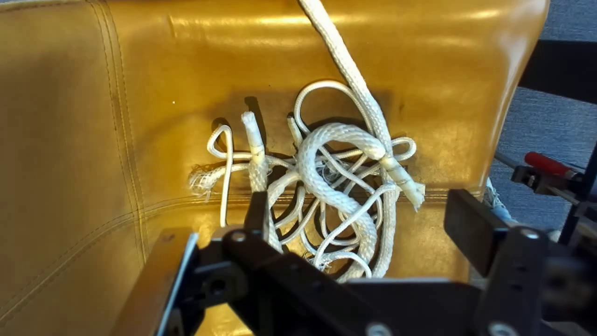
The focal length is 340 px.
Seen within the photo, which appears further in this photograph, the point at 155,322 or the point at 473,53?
the point at 473,53

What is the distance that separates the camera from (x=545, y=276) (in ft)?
0.31

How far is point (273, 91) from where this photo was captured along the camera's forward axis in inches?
13.30

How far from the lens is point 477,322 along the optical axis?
0.272ft

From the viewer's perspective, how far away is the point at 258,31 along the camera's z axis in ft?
1.02

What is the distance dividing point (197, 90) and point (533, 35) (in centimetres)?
32.0

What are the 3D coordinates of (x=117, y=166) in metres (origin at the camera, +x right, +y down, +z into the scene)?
(-0.174, -0.001, 0.330)

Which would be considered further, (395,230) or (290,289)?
(395,230)

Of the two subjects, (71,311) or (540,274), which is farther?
(71,311)

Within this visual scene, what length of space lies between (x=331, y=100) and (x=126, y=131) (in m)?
0.20

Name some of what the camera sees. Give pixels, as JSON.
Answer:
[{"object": "rope", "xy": [333, 198]}]

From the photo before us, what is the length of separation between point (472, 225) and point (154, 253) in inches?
4.87

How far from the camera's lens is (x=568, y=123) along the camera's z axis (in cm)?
117.2

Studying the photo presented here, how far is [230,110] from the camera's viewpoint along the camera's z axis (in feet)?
1.13

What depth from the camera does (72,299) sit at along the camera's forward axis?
12.06 inches

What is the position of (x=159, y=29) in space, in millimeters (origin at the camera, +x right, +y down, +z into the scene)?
(-120, -121, 298)

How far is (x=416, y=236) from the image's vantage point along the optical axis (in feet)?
1.38

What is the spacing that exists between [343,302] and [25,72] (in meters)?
0.26
